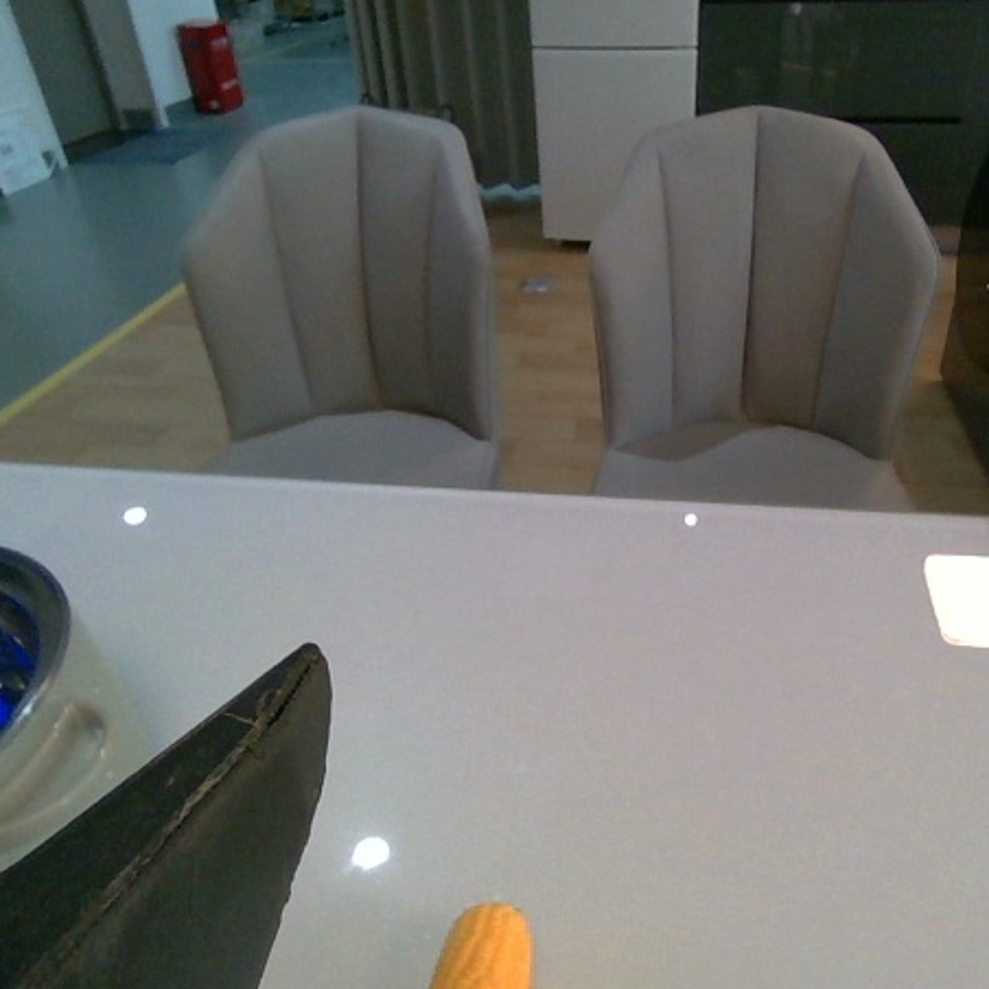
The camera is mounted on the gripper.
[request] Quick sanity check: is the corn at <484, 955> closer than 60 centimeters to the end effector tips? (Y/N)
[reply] Y
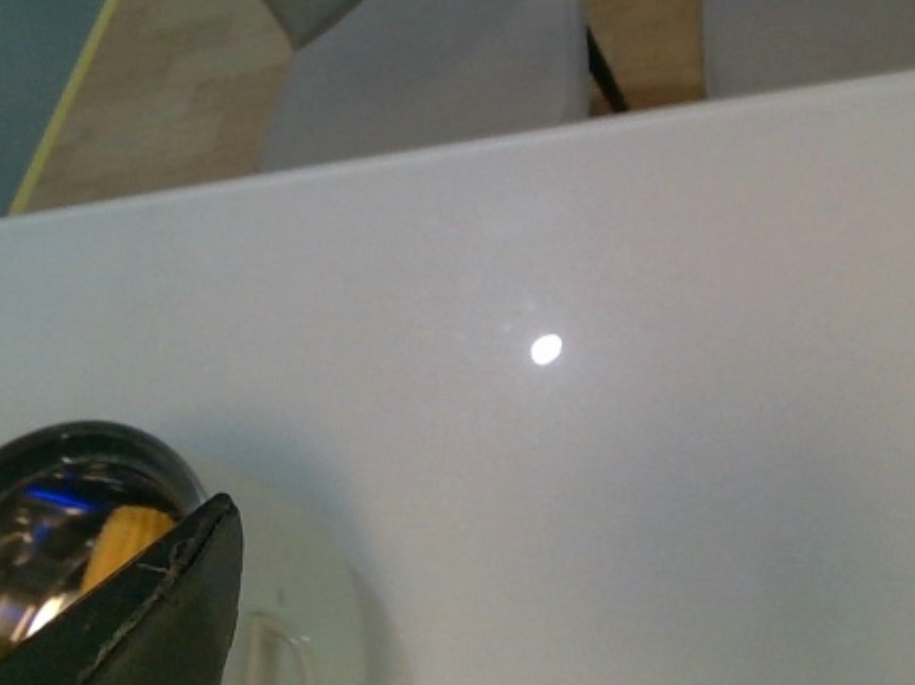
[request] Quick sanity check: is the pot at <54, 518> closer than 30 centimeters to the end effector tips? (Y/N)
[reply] N
